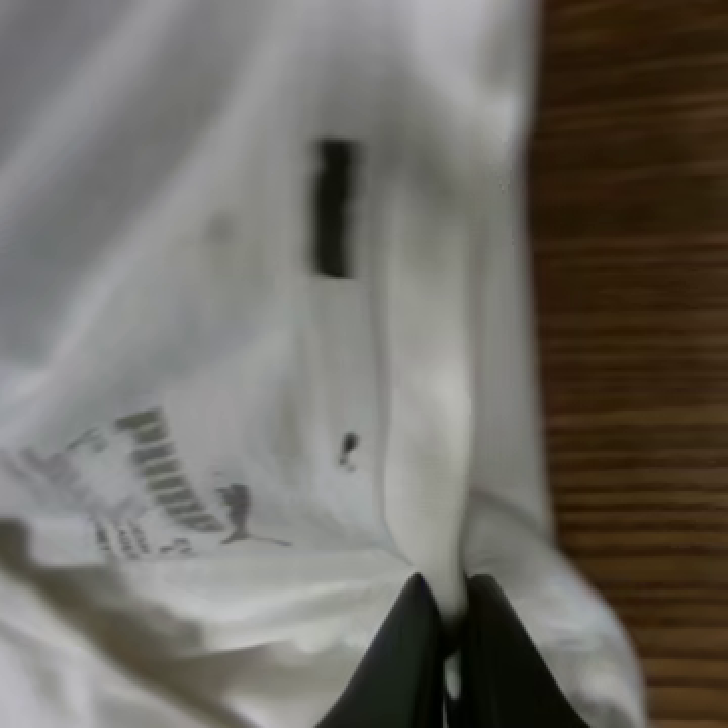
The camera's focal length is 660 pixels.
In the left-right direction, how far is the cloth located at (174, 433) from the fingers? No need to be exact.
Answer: left 0.06 meters
